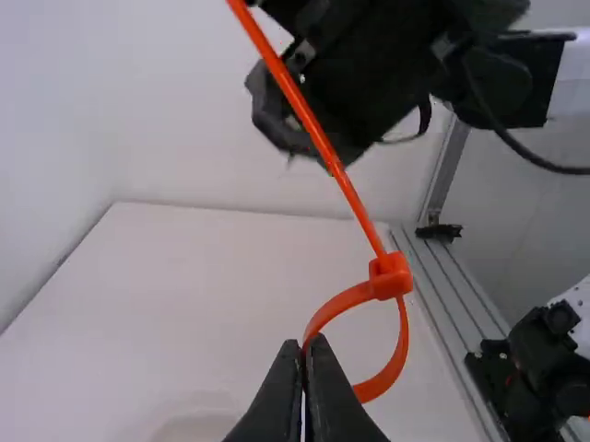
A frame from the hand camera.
* **distance from camera to point (x=315, y=79):** 17.6 centimeters
* **distance from camera to point (x=40, y=110):** 59.7 centimeters
* **distance from camera to point (x=35, y=408):** 43.3 centimeters
* **distance from camera to point (x=473, y=267):** 105.5 centimeters
* **distance from camera to point (x=73, y=166):** 70.7 centimeters
* **distance from camera to point (x=564, y=406):** 36.5 centimeters
* **depth at point (x=147, y=308):** 59.6 centimeters
